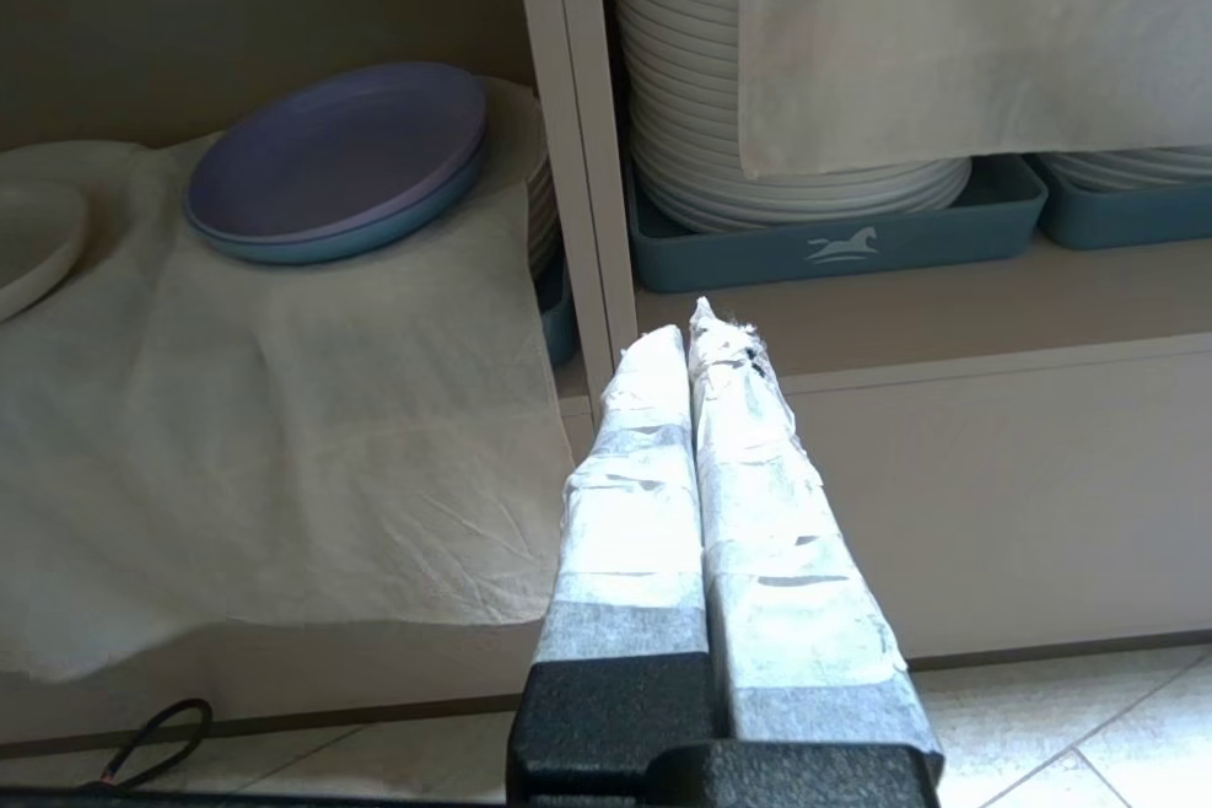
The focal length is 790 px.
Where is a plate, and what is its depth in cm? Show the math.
Position in the image: (354, 147)
Endpoints: (186, 213), (485, 101)
Size in pixels = sqrt((485 - 186)**2 + (213 - 101)**2) = 319 px
True size ~ 19.0 cm
Depth = focal length * true size / size in pixels = 790 * 19.0 / 319 = 47.1 cm
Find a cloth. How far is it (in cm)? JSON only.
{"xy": [240, 442], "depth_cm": 45.8}
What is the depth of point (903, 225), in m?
0.48
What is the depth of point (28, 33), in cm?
60.9
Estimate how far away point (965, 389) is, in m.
0.45
